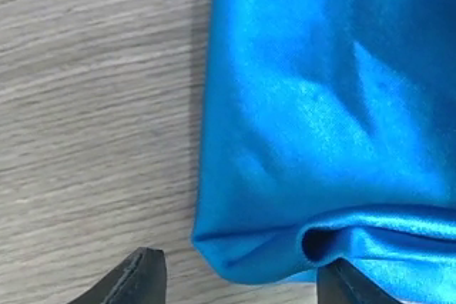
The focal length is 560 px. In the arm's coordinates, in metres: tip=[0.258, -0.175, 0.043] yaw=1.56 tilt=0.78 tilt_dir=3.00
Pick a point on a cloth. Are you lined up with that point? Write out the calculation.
Cloth: at (391, 56)
Going straight down, the gripper lands at: (230, 252)
Offset right in the image ~ 0.049 m
Offset up in the image ~ 0.061 m
Image right, in the arm's axes = (cos(yaw), sin(yaw)) = (cos(1.56), sin(1.56)) = (0.011, 1.000)
Image up, in the arm's axes = (-sin(yaw), cos(yaw)) = (-1.000, 0.011)
Move = offset right * image right + offset up * image up = 0.049 * (0.011, 1.000) + 0.061 * (-1.000, 0.011) = (-0.060, 0.050) m
New position = tip + move = (0.258, -0.175) + (-0.060, 0.050) = (0.198, -0.125) m
Distance to move = sqrt((-0.060)**2 + 0.050**2) = 0.078 m
Lined up (within 0.02 m)? 0.078 >= 0.02, so no
